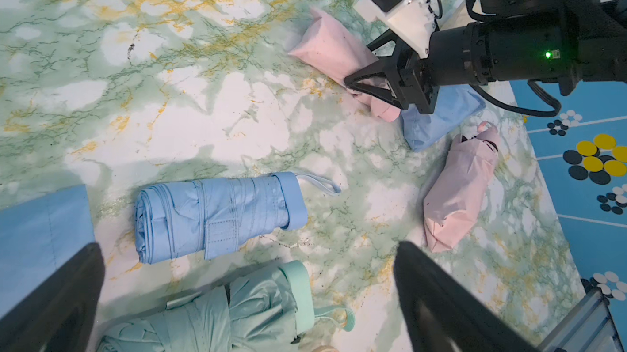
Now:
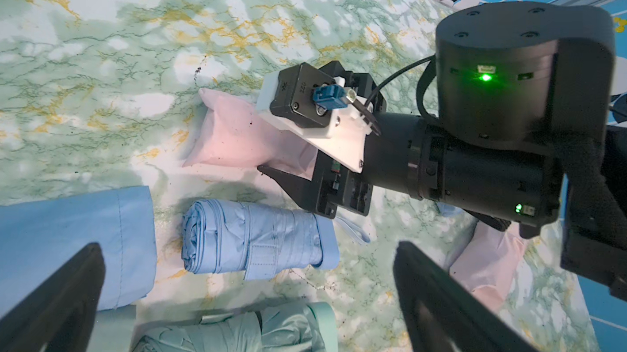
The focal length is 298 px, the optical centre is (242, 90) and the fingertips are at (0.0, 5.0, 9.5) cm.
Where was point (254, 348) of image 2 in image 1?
[221, 324]
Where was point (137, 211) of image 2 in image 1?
[70, 215]
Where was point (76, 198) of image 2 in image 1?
[0, 214]
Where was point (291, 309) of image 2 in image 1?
[260, 276]
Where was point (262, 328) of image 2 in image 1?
[230, 301]
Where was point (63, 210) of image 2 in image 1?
out of view
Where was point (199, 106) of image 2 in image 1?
[137, 86]
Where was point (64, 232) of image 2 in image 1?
out of view
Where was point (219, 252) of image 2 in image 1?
[171, 238]
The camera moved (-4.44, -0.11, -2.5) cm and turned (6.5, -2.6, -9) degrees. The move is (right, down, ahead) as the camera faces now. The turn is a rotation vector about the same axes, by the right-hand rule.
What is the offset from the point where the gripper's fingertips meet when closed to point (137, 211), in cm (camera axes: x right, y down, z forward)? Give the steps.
Same point in image 1: (70, 215)
Lens distortion: small
Without the rotation = (70, 215) rotated by (-6.5, 2.6, 9) degrees = (59, 224)
Disparity in x = 59 - 137 = -78 px
Pixels from centre = 59 - 242 = -183 px
Depth = (focal length · move right - pixels from centre · move ahead) / disparity = (298 · (-4.44) - (-183) · (-2.5)) / (-78) = (-1323.12 - 457.5) / (-78) = -1780.62 / (-78) = 22.8 cm
Right of the camera ≈ -8.1 cm
Down from the camera ≈ 8.8 cm
From the fingertips = (right, down, depth) - fingertips = (-8.1, 8.8, 22.8) - (0.0, 5.0, 9.5) = (-8.1, 3.8, 13.3) cm
Is that point where the fingertips would close? no
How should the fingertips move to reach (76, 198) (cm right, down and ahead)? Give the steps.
Same point in image 1: (0, 214)
Lens distortion: small
Without the rotation = (0, 214) rotated by (-6.5, 2.6, 9) degrees = (-8, 210)
Disparity in x = -8 - 76 = -84 px
Pixels from centre = -8 - 242 = -250 px
Depth = (focal length · move right - pixels from centre · move ahead) / disparity = (298 · (-4.44) - (-250) · (-2.5)) / (-84) = (-1323.12 - 625) / (-84) = -1948.12 / (-84) = 23.2 cm
Right of the camera ≈ -13.1 cm
Down from the camera ≈ 7.9 cm
From the fingertips = (right, down, depth) - fingertips = (-13.1, 7.9, 23.2) - (0.0, 5.0, 9.5) = (-13.1, 2.9, 13.7) cm
Is that point where the fingertips would close? no
